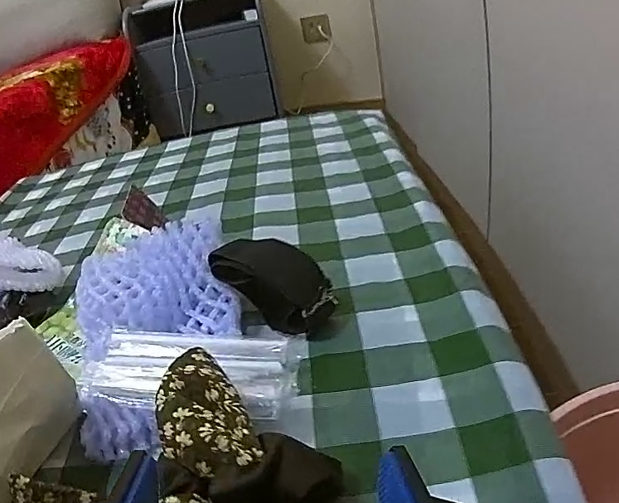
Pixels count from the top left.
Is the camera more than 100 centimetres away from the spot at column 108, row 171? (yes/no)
no
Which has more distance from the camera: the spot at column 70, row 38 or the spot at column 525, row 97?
the spot at column 70, row 38
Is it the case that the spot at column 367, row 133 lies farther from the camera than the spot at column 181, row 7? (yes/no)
no
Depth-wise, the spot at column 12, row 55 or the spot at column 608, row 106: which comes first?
the spot at column 608, row 106
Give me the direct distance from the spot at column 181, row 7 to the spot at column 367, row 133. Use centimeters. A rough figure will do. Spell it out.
ninety centimetres
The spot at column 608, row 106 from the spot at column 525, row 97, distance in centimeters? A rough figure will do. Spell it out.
nineteen centimetres
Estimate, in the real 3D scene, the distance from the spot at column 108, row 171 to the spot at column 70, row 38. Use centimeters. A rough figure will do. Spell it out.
seventy-seven centimetres
